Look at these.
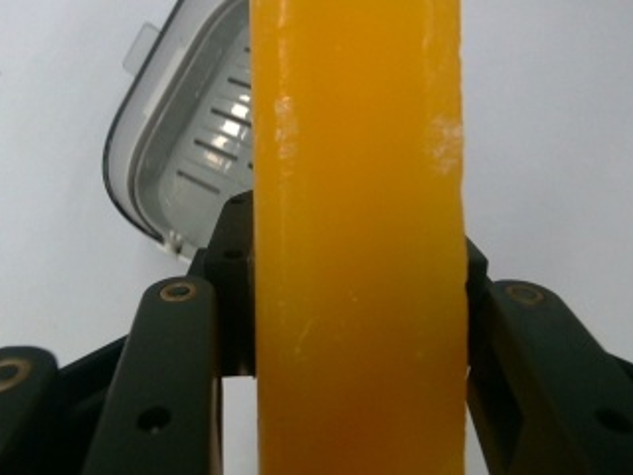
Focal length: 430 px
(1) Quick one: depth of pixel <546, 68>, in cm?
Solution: 22 cm
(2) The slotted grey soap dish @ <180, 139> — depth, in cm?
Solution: 20 cm
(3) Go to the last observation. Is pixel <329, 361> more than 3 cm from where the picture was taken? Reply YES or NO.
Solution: YES
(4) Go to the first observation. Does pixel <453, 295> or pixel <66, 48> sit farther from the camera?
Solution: pixel <66, 48>
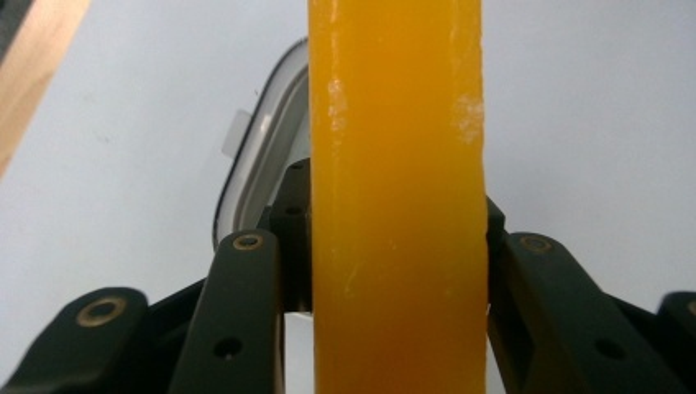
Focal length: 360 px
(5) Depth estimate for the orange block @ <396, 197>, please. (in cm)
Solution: 7 cm
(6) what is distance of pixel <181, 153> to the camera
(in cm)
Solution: 22 cm
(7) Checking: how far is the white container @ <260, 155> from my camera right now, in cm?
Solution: 18 cm
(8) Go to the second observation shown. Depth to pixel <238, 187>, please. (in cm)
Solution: 16 cm
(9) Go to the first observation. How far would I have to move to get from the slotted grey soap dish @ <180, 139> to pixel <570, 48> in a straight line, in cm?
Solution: 20 cm
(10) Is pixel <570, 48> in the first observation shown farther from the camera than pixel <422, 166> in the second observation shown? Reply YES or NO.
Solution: YES
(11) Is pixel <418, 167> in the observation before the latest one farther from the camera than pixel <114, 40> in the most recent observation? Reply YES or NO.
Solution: NO
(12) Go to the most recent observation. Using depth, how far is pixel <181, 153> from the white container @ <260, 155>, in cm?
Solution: 8 cm
